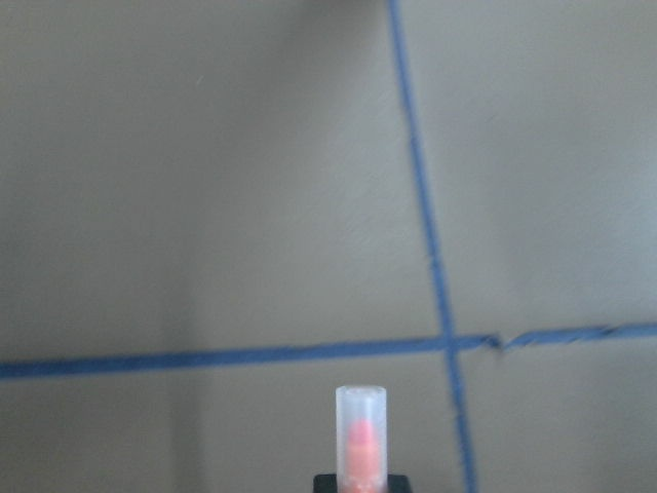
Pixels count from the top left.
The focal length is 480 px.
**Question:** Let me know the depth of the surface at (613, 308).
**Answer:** roughly 36.2 cm

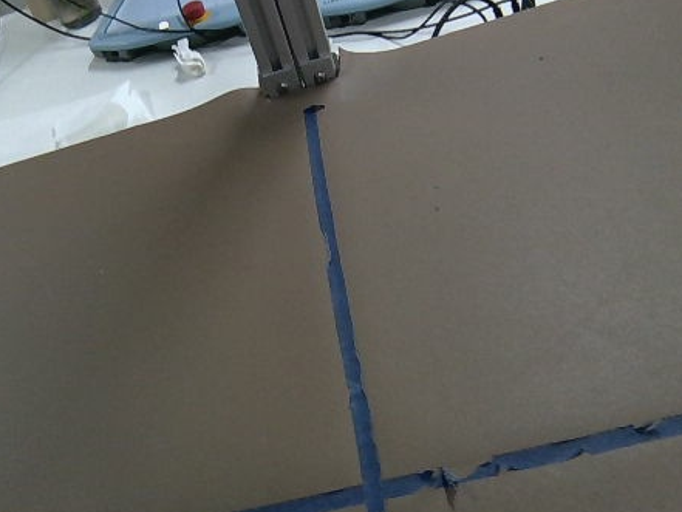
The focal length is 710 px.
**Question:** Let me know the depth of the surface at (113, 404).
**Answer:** roughly 42.9 cm

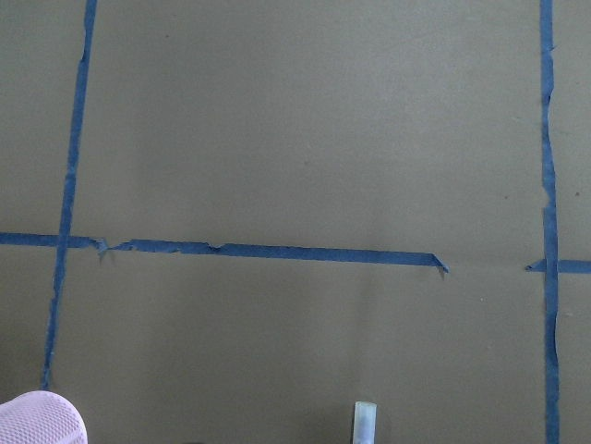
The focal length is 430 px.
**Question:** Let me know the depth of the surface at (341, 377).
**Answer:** roughly 33.4 cm

